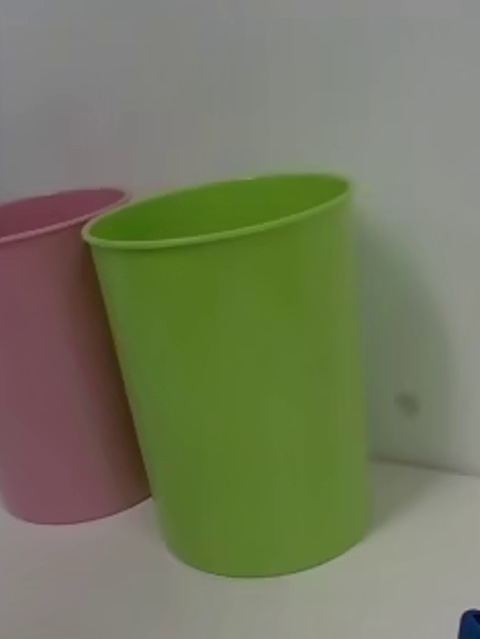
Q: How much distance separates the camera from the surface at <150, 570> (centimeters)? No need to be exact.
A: 53 cm.
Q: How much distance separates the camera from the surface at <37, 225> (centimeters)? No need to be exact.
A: 68 cm.
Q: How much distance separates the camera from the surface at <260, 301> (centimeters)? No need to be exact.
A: 44 cm.
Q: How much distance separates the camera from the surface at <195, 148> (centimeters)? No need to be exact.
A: 62 cm.
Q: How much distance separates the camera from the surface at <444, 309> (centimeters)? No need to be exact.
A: 56 cm.
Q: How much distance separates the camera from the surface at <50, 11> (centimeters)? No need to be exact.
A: 64 cm.
